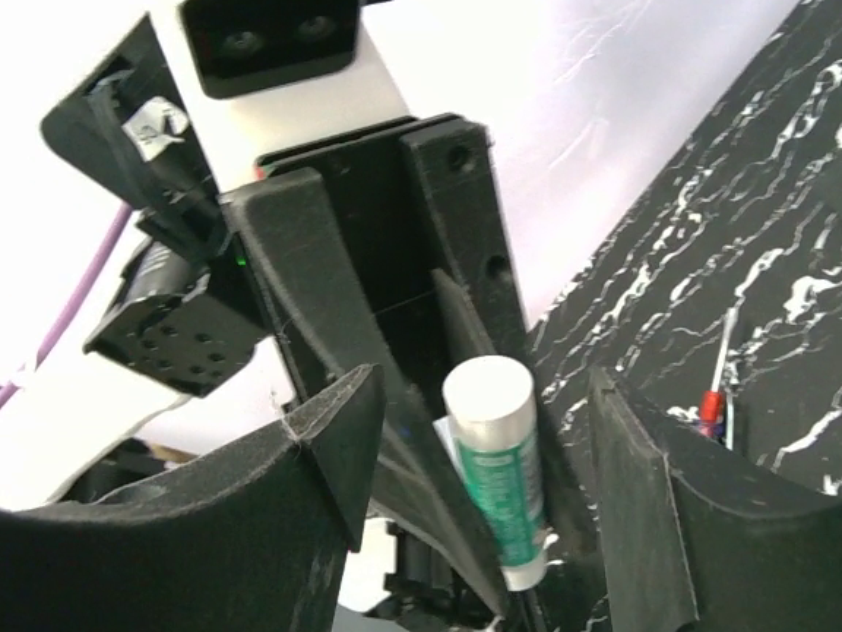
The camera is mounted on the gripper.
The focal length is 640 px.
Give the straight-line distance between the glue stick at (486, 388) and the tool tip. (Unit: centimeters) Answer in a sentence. The glue stick at (486, 388) lies roughly 0.4 centimetres from the fingertips.
